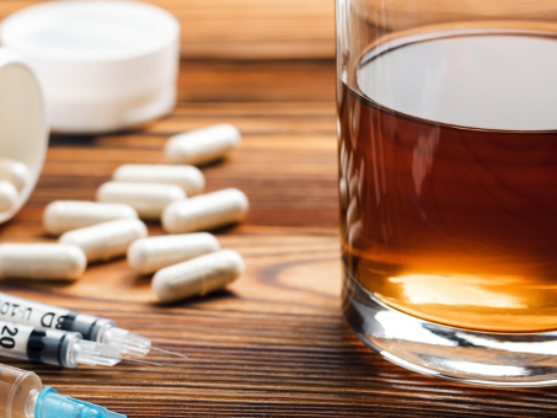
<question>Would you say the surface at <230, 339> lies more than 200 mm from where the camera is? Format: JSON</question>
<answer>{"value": true}</answer>
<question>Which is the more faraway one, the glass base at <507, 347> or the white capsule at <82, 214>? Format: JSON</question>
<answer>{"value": "white capsule"}</answer>
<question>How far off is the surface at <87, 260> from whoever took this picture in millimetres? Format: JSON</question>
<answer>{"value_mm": 390}</answer>
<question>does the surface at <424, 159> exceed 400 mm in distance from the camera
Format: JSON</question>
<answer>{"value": false}</answer>
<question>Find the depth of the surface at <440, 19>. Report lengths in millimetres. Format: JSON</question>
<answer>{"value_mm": 304}</answer>
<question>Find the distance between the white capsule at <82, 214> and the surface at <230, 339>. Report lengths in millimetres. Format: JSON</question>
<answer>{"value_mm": 73}</answer>
